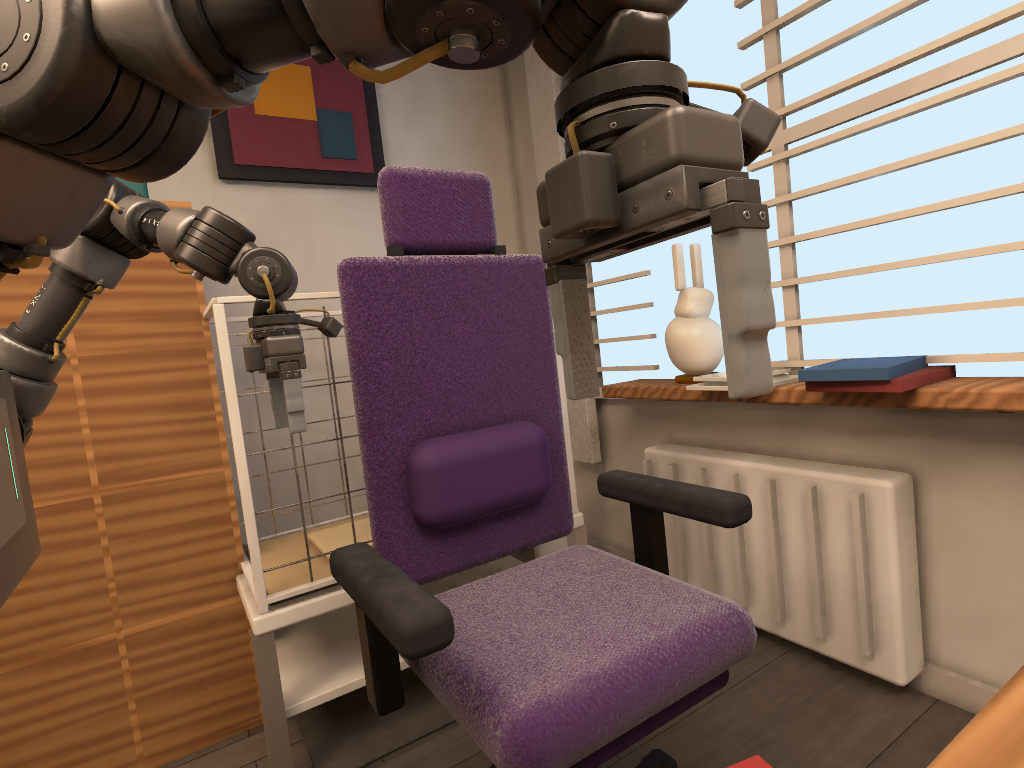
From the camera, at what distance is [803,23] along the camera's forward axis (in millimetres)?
1603

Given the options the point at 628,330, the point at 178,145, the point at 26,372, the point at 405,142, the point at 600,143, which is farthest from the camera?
the point at 405,142

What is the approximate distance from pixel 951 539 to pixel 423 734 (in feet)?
5.02

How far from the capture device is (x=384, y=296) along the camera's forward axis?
1.17m

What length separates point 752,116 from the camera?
1.035ft

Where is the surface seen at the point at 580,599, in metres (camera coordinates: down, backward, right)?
(0.417, -1.089, 0.133)

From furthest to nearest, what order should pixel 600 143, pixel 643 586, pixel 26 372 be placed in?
pixel 643 586 → pixel 26 372 → pixel 600 143

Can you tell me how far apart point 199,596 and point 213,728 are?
0.40m

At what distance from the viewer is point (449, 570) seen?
124.9cm

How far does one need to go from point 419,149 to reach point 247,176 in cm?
79.8

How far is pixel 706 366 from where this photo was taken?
187.9 cm

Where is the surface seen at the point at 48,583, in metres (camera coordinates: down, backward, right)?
(0.523, -1.475, -1.215)

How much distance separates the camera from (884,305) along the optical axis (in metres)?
1.52

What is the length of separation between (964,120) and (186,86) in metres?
1.67

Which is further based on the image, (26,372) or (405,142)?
(405,142)

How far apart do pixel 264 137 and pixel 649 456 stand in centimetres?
198.6

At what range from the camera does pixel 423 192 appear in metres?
1.23

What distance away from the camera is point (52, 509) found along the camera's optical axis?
1.48 meters

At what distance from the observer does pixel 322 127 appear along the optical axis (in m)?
2.36

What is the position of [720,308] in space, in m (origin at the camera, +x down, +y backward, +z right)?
(-0.034, -0.252, 0.093)

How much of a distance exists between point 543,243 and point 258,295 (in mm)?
560

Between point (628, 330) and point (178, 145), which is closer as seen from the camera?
point (178, 145)

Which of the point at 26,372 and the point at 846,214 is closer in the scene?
the point at 26,372
